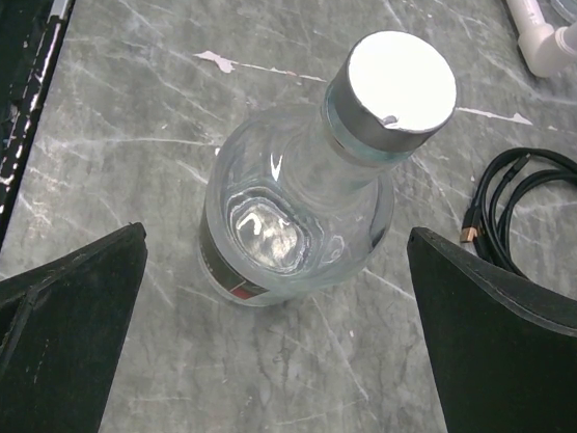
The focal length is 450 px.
Teleop here, how wide is the silver cap so I can set the jaws? Use centimetres. Number only. 3.4
Along the viewing direction, how far away is the silver cap? Use centimetres. Number only. 12.0
